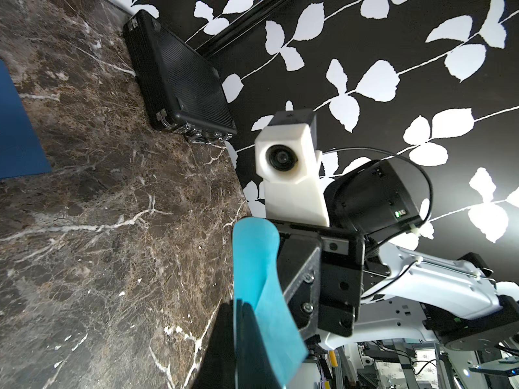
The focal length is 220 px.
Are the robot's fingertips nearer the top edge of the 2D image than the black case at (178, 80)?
no
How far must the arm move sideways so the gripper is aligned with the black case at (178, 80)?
left by 11.9 cm
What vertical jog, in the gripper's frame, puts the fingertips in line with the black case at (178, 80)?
up by 7.3 cm
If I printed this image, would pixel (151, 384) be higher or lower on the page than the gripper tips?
lower
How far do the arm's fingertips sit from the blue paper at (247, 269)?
1.7 cm
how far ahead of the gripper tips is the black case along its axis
41.6 cm
